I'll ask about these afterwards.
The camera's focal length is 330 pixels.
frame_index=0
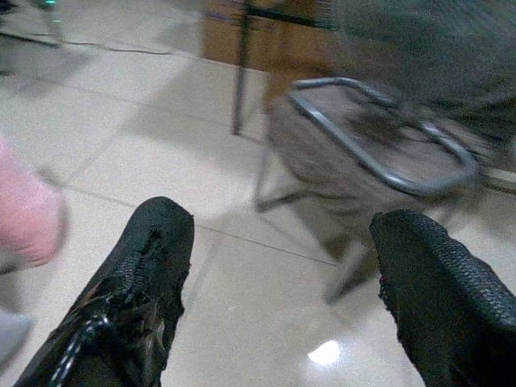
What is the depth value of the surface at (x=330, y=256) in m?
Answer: 0.944 meters.
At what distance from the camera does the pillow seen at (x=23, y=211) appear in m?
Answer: 0.785 meters.
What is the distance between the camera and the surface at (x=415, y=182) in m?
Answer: 0.568 meters.
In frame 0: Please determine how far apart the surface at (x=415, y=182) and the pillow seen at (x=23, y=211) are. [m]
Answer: 0.862 meters.
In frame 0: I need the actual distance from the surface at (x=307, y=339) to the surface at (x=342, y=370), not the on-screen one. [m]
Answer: 0.097 meters.
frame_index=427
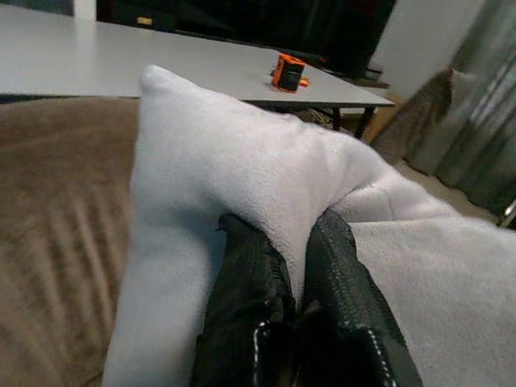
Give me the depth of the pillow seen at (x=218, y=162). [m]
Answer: 0.090 meters.
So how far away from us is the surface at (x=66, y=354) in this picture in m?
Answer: 0.429 meters.
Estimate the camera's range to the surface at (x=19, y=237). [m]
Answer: 0.366 meters.
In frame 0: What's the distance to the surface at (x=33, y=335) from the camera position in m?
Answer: 0.739 meters.
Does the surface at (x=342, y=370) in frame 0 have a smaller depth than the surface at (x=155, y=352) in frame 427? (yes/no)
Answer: No.
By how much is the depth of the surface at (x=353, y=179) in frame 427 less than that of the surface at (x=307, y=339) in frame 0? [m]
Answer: 0.675 meters.
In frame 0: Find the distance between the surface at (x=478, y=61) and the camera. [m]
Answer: 0.457 meters.
